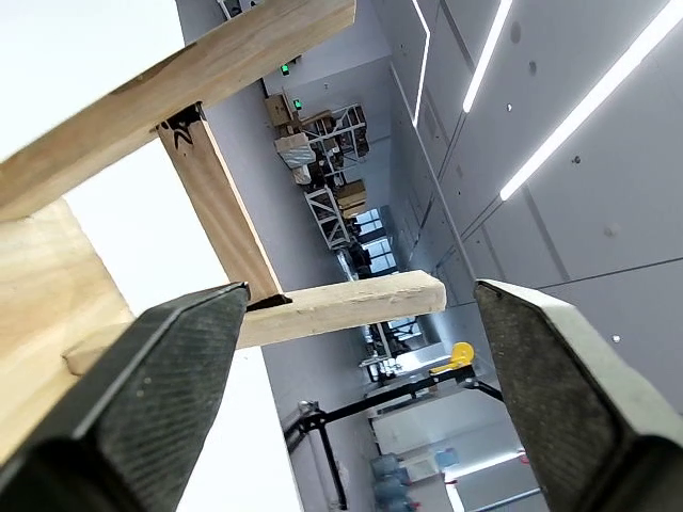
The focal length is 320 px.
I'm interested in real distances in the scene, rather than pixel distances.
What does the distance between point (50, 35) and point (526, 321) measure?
39.6 cm

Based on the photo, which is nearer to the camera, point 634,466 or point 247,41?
point 634,466

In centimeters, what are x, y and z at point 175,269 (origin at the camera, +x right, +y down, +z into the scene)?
(-17.3, -0.2, 32.5)

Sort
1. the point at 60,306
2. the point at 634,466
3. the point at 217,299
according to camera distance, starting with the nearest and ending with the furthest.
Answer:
the point at 634,466, the point at 217,299, the point at 60,306

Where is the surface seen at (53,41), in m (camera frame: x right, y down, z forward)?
(-0.243, -0.190, 0.259)

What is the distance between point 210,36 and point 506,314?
14.6cm

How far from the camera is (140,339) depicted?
0.060 m

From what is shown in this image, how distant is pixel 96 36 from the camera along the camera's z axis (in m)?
0.319

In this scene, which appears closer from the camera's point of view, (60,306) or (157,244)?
(60,306)

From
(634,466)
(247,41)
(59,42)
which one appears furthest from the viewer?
(59,42)

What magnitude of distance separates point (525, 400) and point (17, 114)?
1.037 ft

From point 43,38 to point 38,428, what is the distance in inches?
13.82

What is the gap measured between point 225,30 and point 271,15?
0.063 ft

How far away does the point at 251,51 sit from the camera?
0.129 meters

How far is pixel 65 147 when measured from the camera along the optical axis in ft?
0.454

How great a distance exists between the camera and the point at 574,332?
62 mm

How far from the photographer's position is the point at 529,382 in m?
0.071

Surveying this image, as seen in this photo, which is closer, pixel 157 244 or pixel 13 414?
pixel 13 414

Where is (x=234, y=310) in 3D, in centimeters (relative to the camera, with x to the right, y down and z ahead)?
(-3.2, 1.1, 9.0)

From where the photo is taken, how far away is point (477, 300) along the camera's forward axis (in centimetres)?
10.0

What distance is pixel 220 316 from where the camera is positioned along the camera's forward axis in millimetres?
82

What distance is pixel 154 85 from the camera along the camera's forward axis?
13.1 cm

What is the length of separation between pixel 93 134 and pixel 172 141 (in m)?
0.030
